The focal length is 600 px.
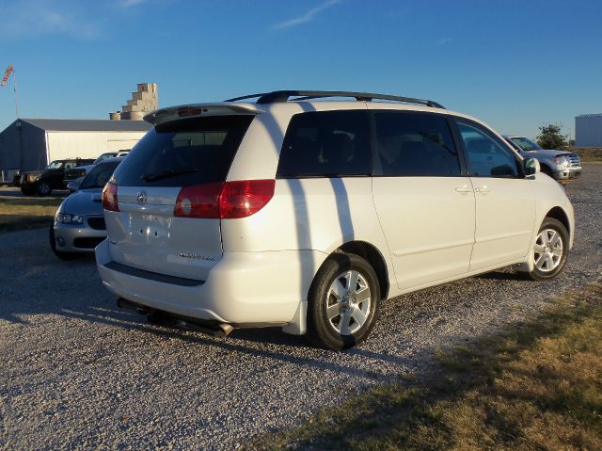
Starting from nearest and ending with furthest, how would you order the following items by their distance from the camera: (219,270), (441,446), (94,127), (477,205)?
(441,446)
(219,270)
(477,205)
(94,127)

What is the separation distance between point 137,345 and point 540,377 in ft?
9.78

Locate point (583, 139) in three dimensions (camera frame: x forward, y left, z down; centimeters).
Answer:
(6644, -3129, -947)

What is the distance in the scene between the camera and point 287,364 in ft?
14.1

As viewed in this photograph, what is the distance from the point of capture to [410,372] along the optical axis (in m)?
4.03

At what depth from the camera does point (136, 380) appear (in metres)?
4.06

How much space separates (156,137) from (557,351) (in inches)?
133

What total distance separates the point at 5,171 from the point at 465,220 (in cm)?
5188

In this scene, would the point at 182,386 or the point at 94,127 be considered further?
the point at 94,127

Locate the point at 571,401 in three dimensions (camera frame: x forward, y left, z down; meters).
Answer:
(3.41, -1.54, 1.00)

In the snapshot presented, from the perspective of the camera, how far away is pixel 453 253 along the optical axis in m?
5.34

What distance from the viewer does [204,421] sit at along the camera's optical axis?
11.3ft

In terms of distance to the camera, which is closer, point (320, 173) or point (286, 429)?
point (286, 429)

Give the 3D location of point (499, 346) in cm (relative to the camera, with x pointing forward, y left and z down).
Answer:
(442, -146, 89)

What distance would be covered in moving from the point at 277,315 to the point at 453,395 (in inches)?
49.8

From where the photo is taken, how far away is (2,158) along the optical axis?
53.4 metres

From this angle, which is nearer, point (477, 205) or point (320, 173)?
point (320, 173)

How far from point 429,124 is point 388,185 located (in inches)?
38.8

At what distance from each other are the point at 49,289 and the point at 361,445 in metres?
4.93

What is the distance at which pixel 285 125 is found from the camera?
4.30 m

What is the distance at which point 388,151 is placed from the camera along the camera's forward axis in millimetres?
4914

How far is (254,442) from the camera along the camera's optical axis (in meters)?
3.17

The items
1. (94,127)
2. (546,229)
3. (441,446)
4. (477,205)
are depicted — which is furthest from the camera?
(94,127)
